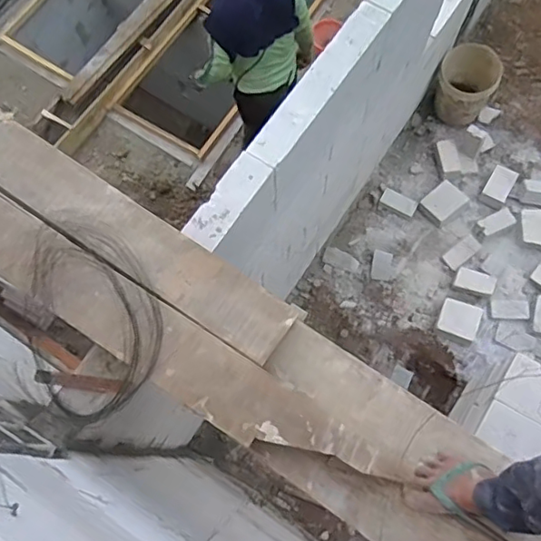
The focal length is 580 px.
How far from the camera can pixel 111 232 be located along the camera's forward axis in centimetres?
129.3

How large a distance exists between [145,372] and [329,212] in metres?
1.65

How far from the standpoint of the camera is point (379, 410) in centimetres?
126.3

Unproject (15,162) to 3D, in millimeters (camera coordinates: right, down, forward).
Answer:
(-604, -255, 1366)

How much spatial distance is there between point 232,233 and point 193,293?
129.1 cm

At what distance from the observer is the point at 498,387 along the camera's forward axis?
2260 mm

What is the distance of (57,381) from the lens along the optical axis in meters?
1.38

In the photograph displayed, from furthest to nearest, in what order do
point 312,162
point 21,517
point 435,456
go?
point 312,162, point 435,456, point 21,517

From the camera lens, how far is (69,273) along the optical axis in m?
1.26

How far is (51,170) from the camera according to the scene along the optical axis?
4.414 feet

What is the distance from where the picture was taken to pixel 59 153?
1350 millimetres

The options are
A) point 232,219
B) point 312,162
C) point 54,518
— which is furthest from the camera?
point 312,162

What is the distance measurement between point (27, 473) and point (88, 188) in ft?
2.13

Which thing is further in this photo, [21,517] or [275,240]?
[275,240]

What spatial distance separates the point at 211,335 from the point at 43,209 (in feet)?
1.61

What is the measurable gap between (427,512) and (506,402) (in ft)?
3.86

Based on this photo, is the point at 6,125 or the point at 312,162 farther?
the point at 312,162

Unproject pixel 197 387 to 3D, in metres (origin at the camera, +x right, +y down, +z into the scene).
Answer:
(-0.152, 0.243, 1.199)

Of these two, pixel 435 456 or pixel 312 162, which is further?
pixel 312 162

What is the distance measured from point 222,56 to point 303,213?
0.90 metres

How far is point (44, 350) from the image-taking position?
2761 millimetres

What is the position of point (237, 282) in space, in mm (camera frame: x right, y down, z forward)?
(-73, 27, 1272)

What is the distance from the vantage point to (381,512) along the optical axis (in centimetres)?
120.6
